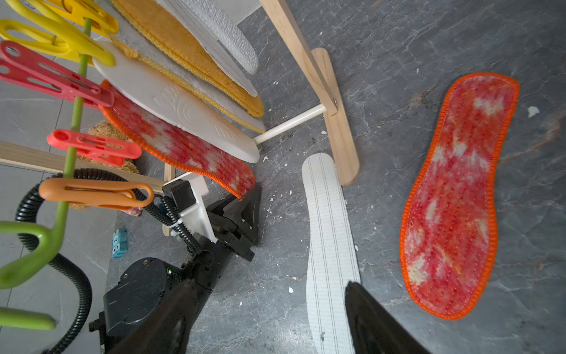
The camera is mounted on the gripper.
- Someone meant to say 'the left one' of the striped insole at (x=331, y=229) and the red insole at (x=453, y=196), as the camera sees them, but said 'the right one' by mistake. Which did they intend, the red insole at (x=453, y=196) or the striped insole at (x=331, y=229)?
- the striped insole
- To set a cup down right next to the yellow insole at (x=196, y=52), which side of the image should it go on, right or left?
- left
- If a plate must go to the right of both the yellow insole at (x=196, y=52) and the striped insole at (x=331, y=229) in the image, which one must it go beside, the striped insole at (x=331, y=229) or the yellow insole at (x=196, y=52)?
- the striped insole
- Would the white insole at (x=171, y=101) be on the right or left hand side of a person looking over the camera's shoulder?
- left
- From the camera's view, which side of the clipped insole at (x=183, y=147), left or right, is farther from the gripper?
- left
